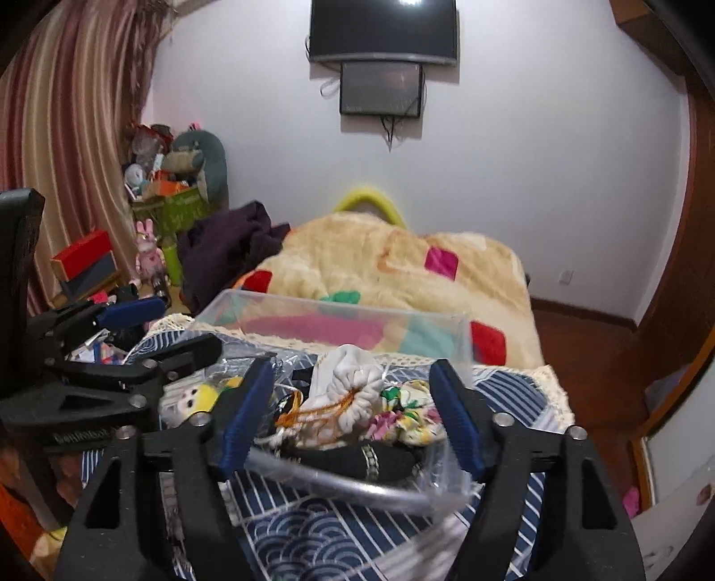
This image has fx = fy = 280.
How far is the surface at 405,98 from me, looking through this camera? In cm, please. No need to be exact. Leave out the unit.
102

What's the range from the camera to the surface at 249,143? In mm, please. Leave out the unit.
1385

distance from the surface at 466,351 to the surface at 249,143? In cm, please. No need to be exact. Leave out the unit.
167

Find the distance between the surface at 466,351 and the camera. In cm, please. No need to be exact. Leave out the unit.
20

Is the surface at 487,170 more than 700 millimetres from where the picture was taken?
yes

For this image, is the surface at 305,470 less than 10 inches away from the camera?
yes

